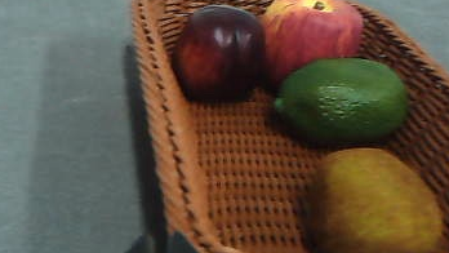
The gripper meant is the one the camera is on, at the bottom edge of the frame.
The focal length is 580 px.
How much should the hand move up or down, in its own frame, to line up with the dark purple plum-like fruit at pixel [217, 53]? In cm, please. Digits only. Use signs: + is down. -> 2.6
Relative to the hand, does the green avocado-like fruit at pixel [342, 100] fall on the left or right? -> right
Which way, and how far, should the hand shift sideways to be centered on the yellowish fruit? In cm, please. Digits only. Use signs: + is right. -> 9.4
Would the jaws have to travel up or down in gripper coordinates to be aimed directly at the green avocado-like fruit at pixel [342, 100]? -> down
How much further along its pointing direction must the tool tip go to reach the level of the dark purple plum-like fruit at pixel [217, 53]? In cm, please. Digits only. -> 25.8
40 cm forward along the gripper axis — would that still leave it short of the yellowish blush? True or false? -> False.
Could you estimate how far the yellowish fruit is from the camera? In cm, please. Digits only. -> 26.2
